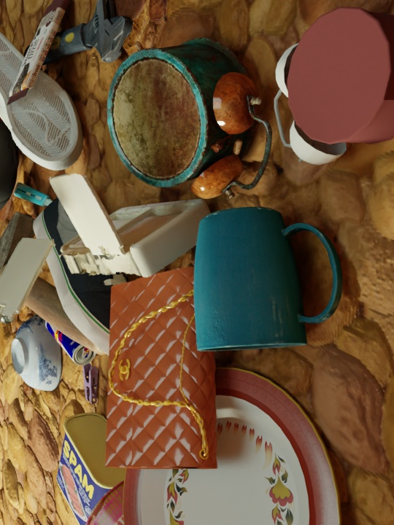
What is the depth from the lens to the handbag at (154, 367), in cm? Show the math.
Edge pixels: (162, 272), (162, 468)
Physical span across the line of sight ≈ 17.8 cm
Apparent span = 468 − 272 = 196 px
Focal length ≈ 670 px
Distance from the camera = focal length × physical span / apparent span = 670 × 17.8 / 196 = 60.8 cm
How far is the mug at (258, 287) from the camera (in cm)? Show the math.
Edge pixels: (194, 279), (341, 279)
Physical span across the line of sight ≈ 11.2 cm
Apparent span = 341 − 194 = 147 px
Distance from the camera = focal length × physical span / apparent span = 670 × 11.2 / 147 = 51.0 cm
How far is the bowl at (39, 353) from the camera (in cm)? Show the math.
Edge pixels: (36, 316), (36, 389)
Physical span across the line of sight ≈ 10.6 cm
Apparent span = 389 − 316 = 73 px
Distance from the camera = focal length × physical span / apparent span = 670 × 10.6 / 73 = 97.3 cm
